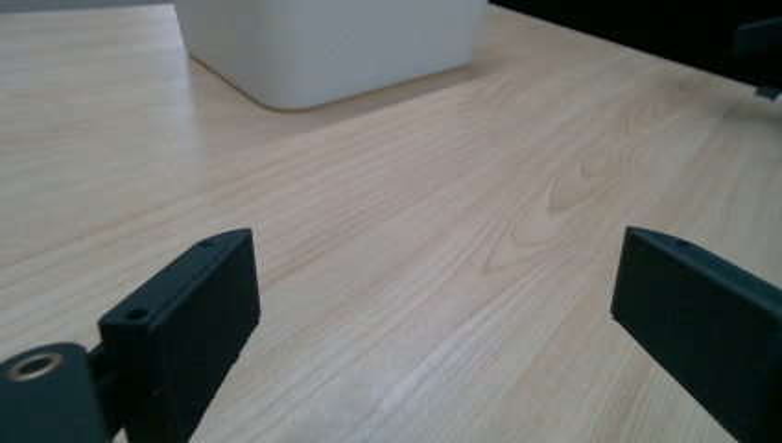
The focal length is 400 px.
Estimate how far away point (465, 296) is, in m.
0.177
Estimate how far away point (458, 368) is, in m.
0.150
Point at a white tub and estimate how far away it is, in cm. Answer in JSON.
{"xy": [305, 52], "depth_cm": 25.9}
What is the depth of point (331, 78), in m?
0.284
